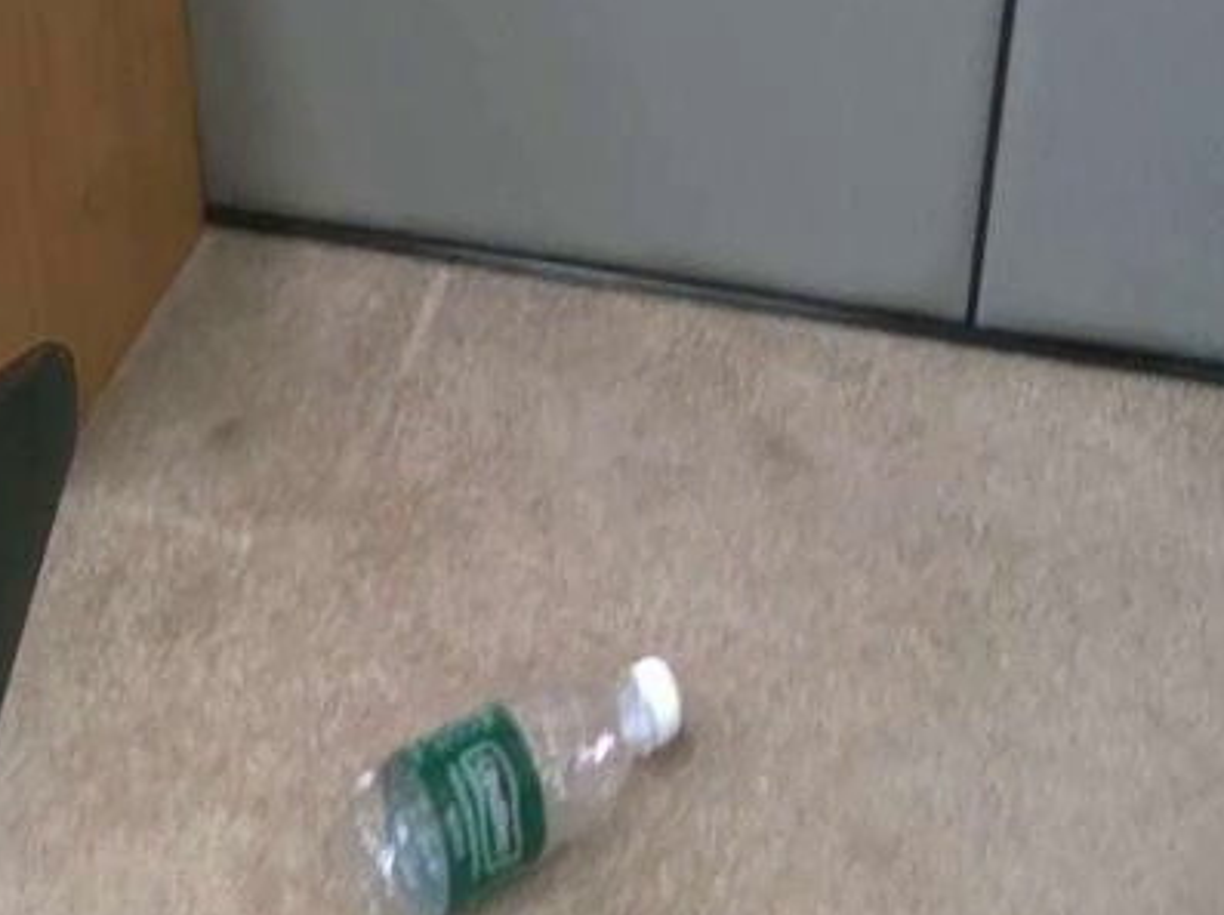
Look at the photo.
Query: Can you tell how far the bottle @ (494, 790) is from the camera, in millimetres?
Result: Estimated at 663 millimetres.
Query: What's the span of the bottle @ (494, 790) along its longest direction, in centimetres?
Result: Approximately 17.4 centimetres.
